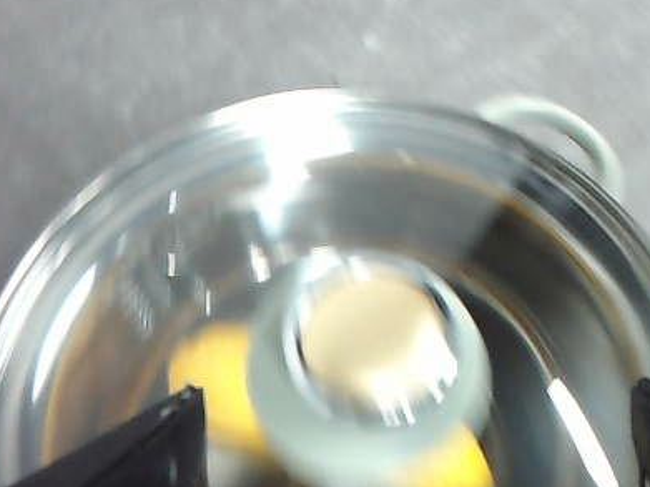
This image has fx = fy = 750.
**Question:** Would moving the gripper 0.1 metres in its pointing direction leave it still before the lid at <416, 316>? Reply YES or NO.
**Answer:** NO.

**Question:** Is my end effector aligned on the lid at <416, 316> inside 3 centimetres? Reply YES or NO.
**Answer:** YES.

